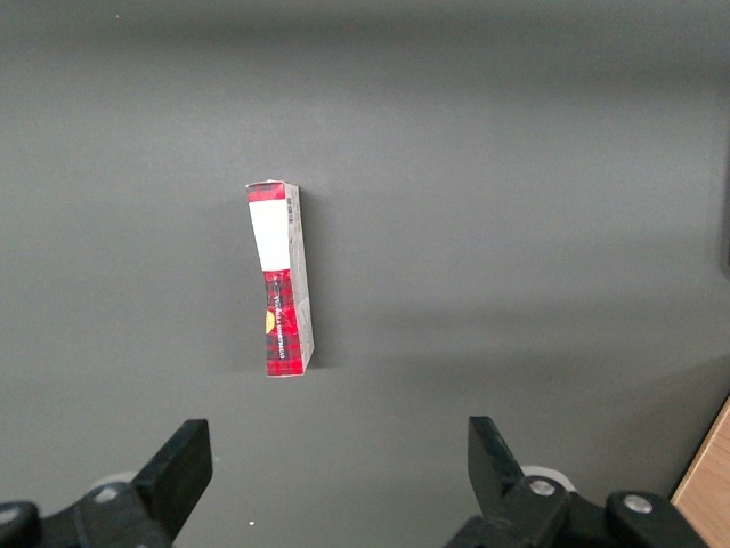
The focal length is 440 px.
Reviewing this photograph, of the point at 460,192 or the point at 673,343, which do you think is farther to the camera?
the point at 673,343

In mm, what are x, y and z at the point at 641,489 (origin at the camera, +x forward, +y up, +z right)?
(620, -295, 386)

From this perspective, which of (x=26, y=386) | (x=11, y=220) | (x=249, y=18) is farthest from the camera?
(x=26, y=386)

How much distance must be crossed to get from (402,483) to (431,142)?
1.439ft

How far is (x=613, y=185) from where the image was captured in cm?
51.4

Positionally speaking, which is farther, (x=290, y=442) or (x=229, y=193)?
(x=290, y=442)

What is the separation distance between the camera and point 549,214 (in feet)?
1.704

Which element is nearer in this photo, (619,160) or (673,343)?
(619,160)

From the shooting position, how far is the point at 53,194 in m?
0.515

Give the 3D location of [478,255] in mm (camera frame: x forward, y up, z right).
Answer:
(529, 30, 132)

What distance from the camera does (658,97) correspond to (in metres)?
0.498

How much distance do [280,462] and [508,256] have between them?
0.394 meters

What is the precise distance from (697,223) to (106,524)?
634mm

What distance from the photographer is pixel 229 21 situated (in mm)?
483

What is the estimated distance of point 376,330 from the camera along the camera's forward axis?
547 mm

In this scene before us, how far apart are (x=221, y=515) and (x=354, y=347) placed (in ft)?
0.991

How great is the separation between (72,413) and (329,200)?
43.2cm

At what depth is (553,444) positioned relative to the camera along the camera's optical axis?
57.9 centimetres

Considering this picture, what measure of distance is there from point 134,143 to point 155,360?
262 millimetres

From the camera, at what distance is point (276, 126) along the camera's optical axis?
50.2 centimetres

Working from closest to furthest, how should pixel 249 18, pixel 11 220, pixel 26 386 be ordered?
pixel 249 18, pixel 11 220, pixel 26 386

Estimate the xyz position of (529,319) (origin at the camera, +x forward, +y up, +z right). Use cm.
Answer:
(54.4, -4.8, 19.9)

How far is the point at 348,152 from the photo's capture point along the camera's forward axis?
508 mm
